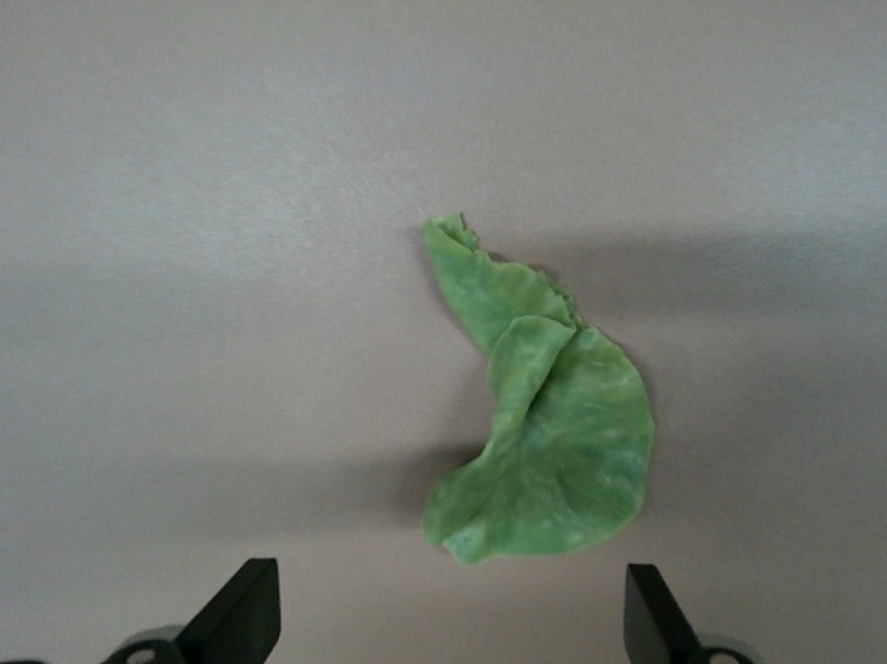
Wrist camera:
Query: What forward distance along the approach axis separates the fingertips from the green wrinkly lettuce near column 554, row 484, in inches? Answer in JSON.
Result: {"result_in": 3.3}
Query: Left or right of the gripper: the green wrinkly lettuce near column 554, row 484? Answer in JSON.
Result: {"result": "right"}
